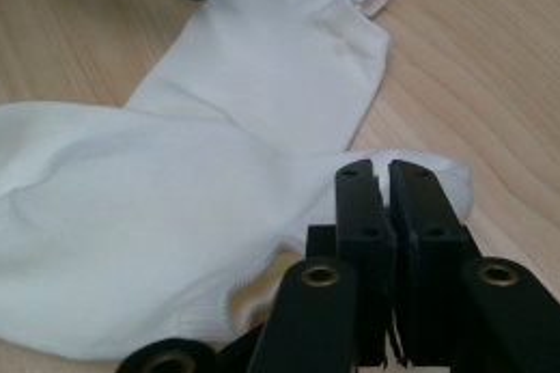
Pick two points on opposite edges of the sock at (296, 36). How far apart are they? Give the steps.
Actual size: about 8.4 cm
Opposite edges: (200, 9), (385, 61)
Apparent size = sqrt((385 - 200)^2 + (61 - 9)^2) = 192 px
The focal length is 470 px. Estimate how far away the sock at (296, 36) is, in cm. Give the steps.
Distance from the camera = focal length * actual size / apparent size = 470 * 8.4 / 192 = 20.6 cm
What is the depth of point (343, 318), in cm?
6.1
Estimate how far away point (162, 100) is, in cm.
17.7
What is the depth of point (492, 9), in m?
0.232
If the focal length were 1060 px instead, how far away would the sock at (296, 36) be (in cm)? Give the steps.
Distance from the camera = focal length * actual size / apparent size = 1060 * 8.4 / 192 = 46.4 cm
